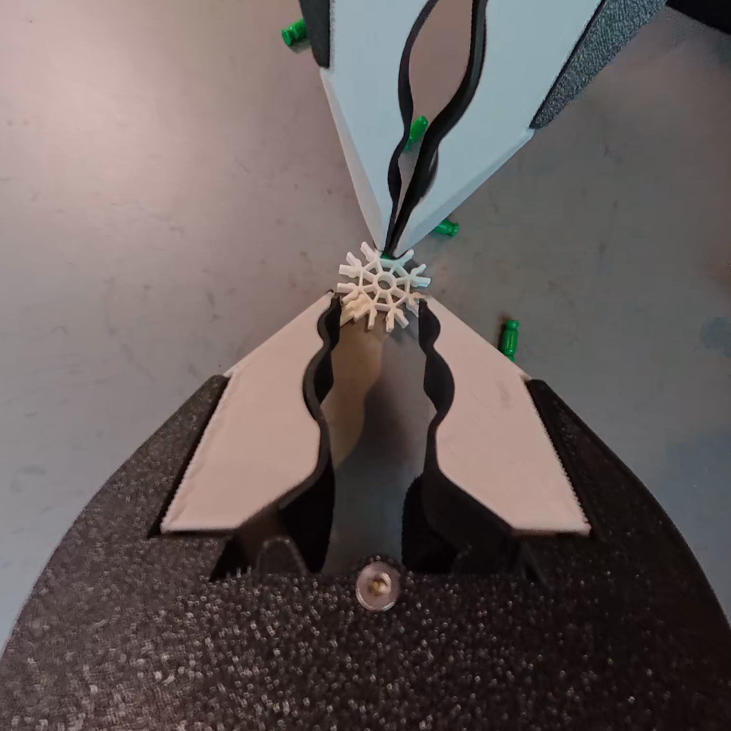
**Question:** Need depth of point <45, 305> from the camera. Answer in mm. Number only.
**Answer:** 141

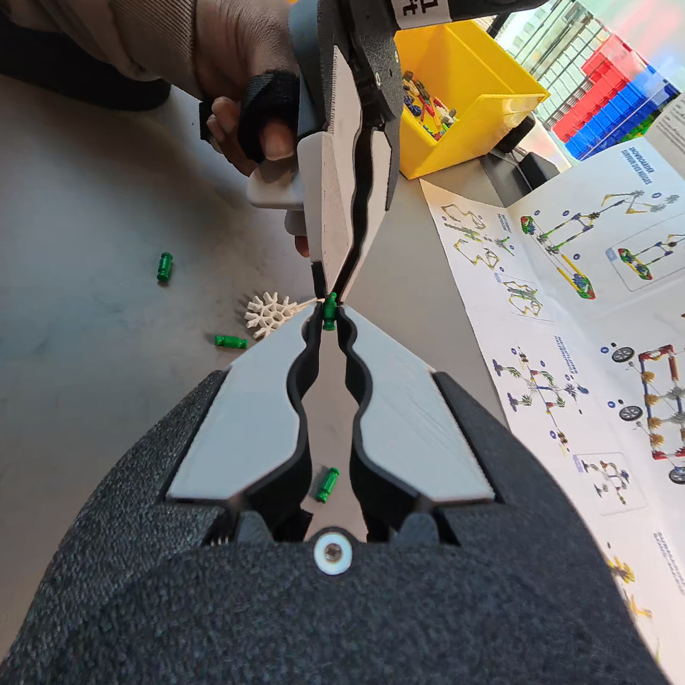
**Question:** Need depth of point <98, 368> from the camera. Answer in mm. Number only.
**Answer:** 151

